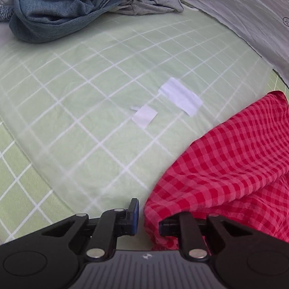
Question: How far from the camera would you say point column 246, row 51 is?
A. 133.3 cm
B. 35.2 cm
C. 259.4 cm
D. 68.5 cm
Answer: B.

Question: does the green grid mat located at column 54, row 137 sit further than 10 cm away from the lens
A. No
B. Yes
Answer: B.

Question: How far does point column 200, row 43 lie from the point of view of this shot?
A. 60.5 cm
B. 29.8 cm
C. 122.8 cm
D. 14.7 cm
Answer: B.

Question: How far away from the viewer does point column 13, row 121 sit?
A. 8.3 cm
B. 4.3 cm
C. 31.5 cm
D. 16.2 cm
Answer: D.

